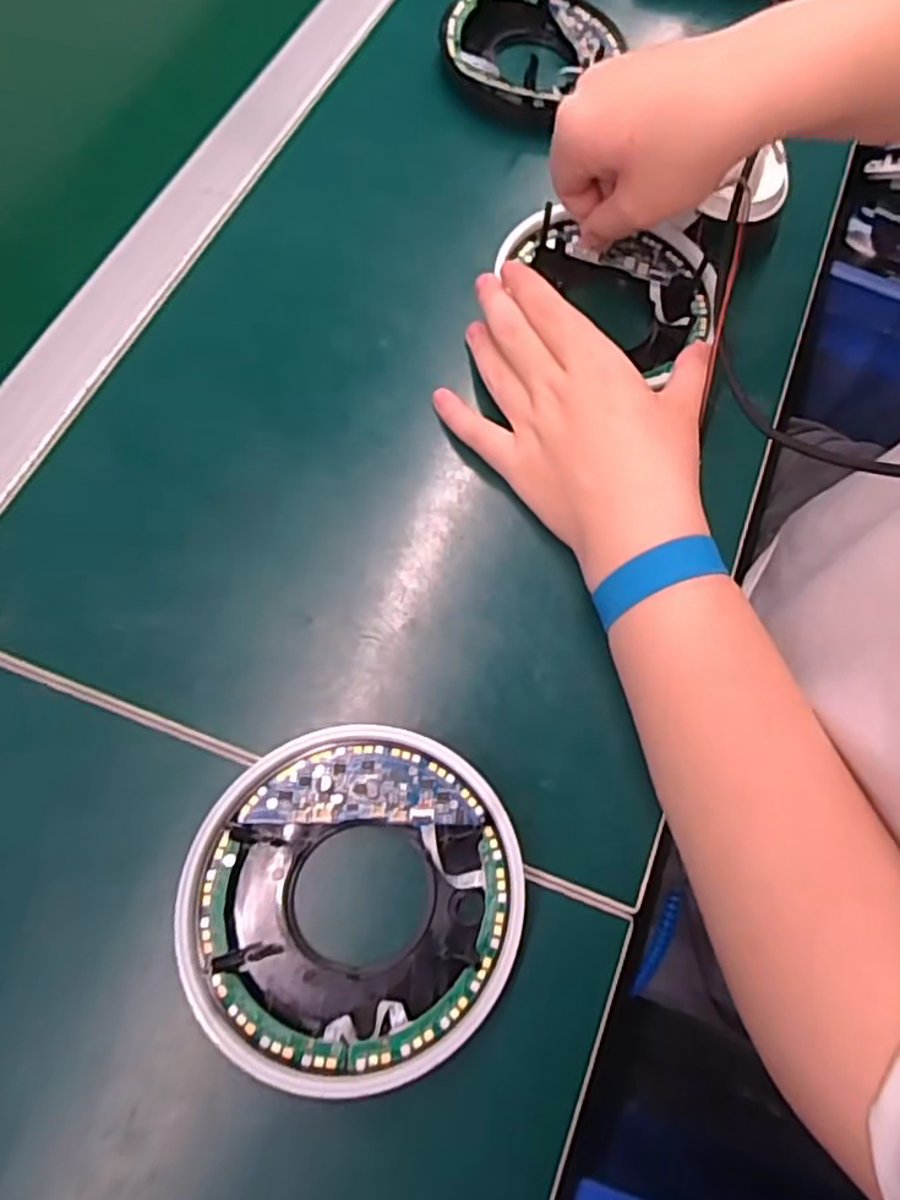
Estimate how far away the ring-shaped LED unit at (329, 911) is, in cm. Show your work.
Opposite edges: (350, 726), (350, 1099)
Real span ≈ 15.2 cm
Apparent span = 1099 − 726 = 373 px
Focal length ≈ 760 px
Depth = focal length × real span / apparent span = 760 × 15.2 / 373 = 31.0 cm
